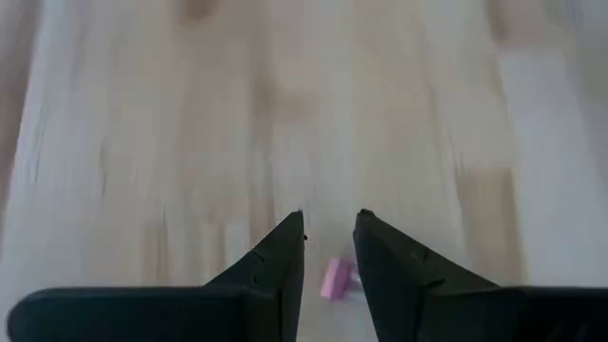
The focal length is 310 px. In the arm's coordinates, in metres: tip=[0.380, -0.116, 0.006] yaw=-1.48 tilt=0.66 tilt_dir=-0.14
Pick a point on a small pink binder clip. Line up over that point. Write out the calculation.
Small pink binder clip: pixel (334, 278)
Going straight down, the gripper lands at: (324, 232)
Offset right in the picture ~ 0.002 m
Offset up in the picture ~ -0.017 m
Picture right, in the arm's axes = (cos(yaw), sin(yaw)) = (cos(-1.48), sin(-1.48)) = (0.091, -0.996)
Picture up, in the arm's axes = (-sin(yaw), cos(yaw)) = (0.996, 0.091)
Move = offset right * picture right + offset up * picture up = 0.002 * (0.091, -0.996) + (-0.017) * (0.996, 0.091) = (-0.017, -0.004) m
Goal = tip + move = (0.380, -0.116) + (-0.017, -0.004) = (0.363, -0.120) m
Distance to move = sqrt((-0.017)**2 + (-0.004)**2) = 0.017 m
Lined up already (within 0.02 m)? 0.017 < 0.02, so yes
